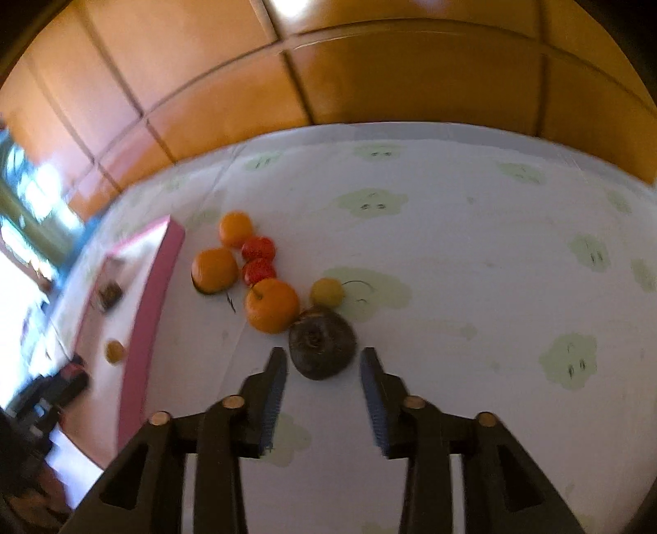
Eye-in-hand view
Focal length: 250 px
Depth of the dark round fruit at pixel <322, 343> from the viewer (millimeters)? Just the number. 149
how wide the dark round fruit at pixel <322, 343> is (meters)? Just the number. 0.044
